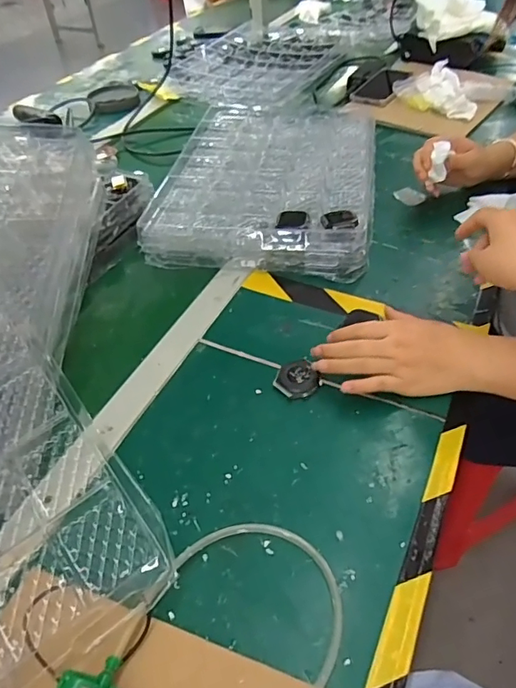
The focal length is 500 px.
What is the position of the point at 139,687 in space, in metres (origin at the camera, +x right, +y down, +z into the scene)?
(-0.081, 0.236, 0.341)

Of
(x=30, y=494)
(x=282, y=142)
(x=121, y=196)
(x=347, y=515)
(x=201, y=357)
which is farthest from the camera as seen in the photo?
(x=282, y=142)

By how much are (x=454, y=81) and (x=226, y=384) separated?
2.893 ft

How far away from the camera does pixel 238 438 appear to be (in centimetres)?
48.3

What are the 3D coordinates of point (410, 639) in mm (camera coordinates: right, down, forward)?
(110, 212, 356)

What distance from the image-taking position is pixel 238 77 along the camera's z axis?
1.12m

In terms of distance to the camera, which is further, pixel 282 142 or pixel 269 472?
pixel 282 142

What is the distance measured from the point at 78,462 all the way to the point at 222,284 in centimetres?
32.0

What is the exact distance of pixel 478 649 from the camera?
38.61 inches

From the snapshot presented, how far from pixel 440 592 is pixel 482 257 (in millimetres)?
856

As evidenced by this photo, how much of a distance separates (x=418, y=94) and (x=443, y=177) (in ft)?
1.29

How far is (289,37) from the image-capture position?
51.72 inches

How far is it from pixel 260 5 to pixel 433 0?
48.9 cm

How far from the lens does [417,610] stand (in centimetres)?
37.0

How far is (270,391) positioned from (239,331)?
0.340ft

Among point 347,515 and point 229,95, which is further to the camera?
point 229,95

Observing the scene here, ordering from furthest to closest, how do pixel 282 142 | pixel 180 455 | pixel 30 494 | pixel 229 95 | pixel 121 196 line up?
pixel 229 95
pixel 282 142
pixel 121 196
pixel 180 455
pixel 30 494

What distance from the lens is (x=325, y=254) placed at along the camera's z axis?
0.63 meters

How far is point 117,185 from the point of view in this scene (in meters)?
0.74

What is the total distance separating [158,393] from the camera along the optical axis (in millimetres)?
528

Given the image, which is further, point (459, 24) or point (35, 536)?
point (459, 24)

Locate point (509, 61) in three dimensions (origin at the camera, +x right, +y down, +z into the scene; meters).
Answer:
(0.604, -0.678, 1.190)

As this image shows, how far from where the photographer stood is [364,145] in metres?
0.81
